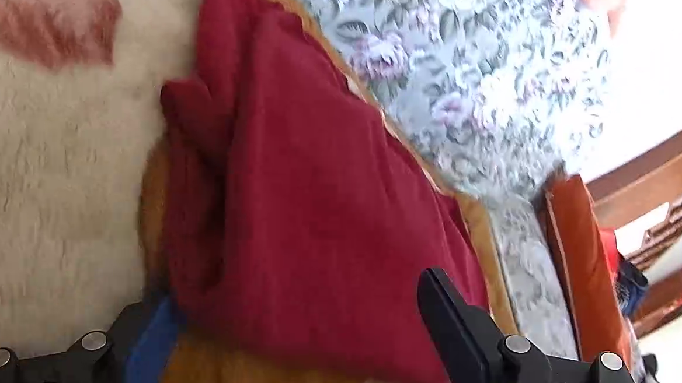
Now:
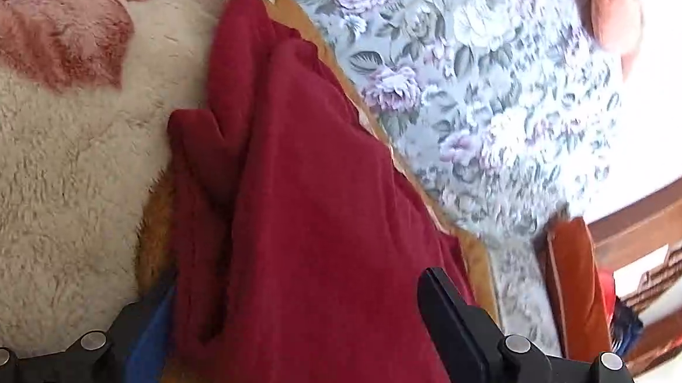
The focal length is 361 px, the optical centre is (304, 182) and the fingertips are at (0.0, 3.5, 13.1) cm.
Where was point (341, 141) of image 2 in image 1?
[331, 108]
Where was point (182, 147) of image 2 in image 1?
[175, 114]
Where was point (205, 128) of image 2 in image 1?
[196, 97]
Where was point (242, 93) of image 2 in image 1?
[230, 64]
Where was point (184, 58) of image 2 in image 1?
[171, 34]
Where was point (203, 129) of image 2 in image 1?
[194, 97]
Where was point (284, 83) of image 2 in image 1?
[270, 54]
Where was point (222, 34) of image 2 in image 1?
[207, 11]
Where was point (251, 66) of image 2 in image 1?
[237, 39]
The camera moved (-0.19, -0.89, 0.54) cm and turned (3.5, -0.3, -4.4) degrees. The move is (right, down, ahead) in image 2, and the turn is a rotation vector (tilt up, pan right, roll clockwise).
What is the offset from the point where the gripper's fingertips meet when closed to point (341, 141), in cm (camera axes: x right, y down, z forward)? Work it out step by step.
Same point in image 1: (331, 108)
Lens distortion: too large to triangulate
Depth ≈ 20.2 cm
Right of the camera = (x − centre x) × depth / focal length = (341 − 304) × 20.2 / 361 = 2.1 cm
Down from the camera = (y − centre y) × depth / focal length = (141 − 182) × 20.2 / 361 = -2.3 cm
From the fingertips = (right, down, depth) − fingertips = (2.1, -2.3, 20.2) − (0.0, 3.5, 13.1) = (2.1, -5.8, 7.1) cm
Between the fingers? no
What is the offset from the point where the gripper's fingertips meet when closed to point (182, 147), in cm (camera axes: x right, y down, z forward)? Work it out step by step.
Same point in image 1: (175, 114)
Lens distortion: too large to triangulate
Depth ≈ 12.8 cm
Right of the camera ≈ -4.5 cm
Down from the camera ≈ -1.3 cm
From the fingertips = (right, down, depth) − fingertips = (-4.5, -1.3, 12.8) − (0.0, 3.5, 13.1) = (-4.5, -4.8, -0.3) cm
Between the fingers? no
